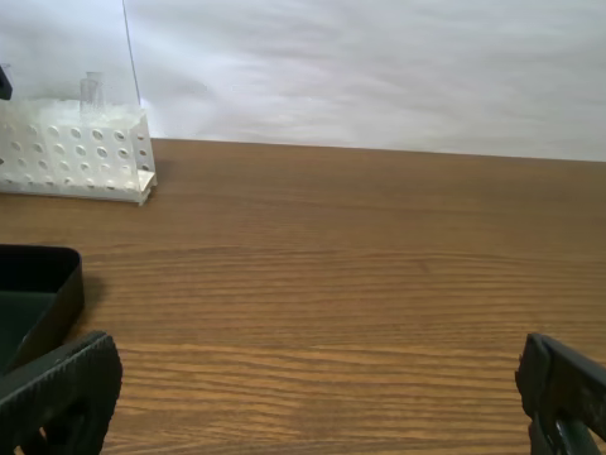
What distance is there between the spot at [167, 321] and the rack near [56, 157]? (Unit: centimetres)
Approximately 23.7 centimetres
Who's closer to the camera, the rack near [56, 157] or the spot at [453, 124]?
The rack near [56, 157]
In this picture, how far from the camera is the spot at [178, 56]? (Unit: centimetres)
Approximately 55.5 centimetres
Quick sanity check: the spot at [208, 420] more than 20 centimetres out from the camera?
Yes
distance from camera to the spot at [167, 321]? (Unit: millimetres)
Approximately 328 millimetres
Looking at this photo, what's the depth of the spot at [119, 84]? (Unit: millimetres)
Approximately 574 millimetres
